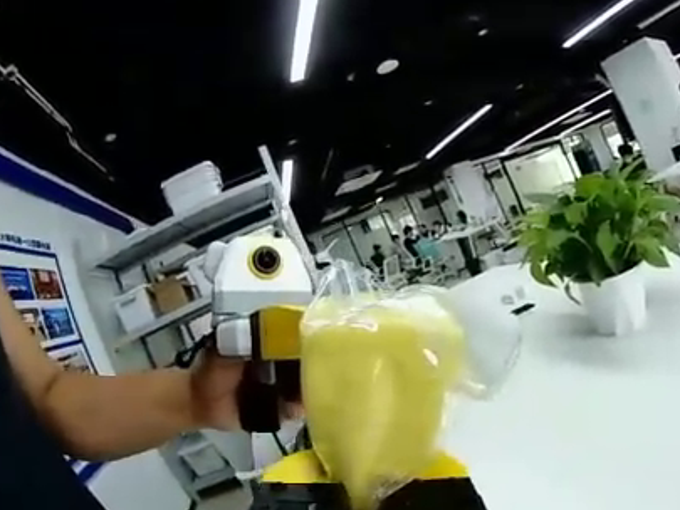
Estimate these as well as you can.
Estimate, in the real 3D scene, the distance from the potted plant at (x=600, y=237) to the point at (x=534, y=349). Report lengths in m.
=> 0.320 metres
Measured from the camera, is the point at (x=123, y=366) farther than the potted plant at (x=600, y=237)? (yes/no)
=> Yes
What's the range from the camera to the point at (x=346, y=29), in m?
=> 2.477 metres
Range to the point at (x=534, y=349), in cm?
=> 67.8 centimetres
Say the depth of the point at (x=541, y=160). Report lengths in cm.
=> 509.2 centimetres
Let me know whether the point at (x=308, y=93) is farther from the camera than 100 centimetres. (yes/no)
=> Yes
